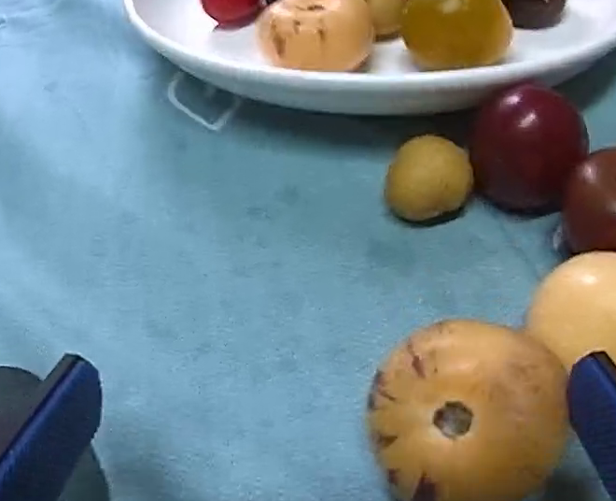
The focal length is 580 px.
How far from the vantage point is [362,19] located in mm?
202

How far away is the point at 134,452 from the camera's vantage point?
14.3 cm

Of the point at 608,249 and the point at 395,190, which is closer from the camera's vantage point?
the point at 608,249

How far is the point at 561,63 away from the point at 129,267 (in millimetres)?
158

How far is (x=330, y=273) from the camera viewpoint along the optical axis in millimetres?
174

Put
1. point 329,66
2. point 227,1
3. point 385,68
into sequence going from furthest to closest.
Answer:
1. point 227,1
2. point 385,68
3. point 329,66

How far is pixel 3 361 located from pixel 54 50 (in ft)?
0.642

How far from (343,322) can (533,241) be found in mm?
65

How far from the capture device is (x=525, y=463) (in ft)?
0.332

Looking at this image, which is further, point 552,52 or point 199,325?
point 552,52

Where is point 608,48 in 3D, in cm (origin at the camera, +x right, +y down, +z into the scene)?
(10.7, -7.0, 17.5)

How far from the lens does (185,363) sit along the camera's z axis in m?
0.159

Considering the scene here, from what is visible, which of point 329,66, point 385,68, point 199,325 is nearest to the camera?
point 199,325

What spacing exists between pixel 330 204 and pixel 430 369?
0.091m

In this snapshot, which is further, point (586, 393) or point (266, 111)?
point (266, 111)

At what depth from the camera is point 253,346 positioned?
161mm

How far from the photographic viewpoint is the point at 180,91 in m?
0.242

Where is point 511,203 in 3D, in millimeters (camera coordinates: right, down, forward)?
(64, -14, 172)

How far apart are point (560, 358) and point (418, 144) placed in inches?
3.19

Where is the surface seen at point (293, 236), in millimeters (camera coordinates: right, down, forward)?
(-5, -5, 184)

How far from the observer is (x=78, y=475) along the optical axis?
0.139 m

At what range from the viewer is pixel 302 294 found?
0.559 feet

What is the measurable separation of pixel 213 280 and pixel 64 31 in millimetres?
216
